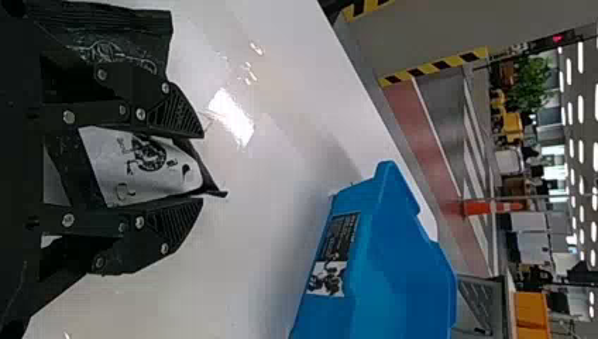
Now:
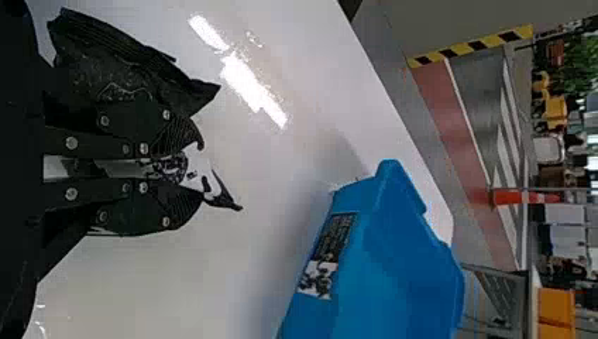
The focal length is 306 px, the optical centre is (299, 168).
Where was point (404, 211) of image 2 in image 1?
[399, 212]
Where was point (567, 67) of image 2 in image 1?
[519, 85]
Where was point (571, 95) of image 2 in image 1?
[525, 111]
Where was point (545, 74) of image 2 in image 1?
[500, 92]
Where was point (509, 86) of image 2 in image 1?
[471, 103]
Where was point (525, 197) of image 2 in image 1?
[492, 206]
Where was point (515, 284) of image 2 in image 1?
[492, 290]
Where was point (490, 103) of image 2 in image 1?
[454, 119]
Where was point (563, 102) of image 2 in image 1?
[518, 117]
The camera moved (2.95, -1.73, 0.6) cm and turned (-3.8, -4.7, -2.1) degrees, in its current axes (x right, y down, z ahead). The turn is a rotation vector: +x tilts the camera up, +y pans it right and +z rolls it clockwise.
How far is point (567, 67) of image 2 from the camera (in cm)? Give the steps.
Match in image 1: (519, 85)
Lens distortion: small
Corrected for the turn = (519, 85) rotated by (3.8, 4.7, 2.1) degrees = (568, 66)
Shift in x = 568 - 567 = 1 px, too small to triangulate
Depth by eye: about 686.1 cm
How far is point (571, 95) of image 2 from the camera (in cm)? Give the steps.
Match in image 1: (525, 111)
Lens distortion: small
Corrected for the turn = (525, 111) rotated by (3.8, 4.7, 2.1) degrees = (573, 95)
Shift in x = 573 - 571 = 2 px, too small to triangulate
Depth by eye: about 679.3 cm
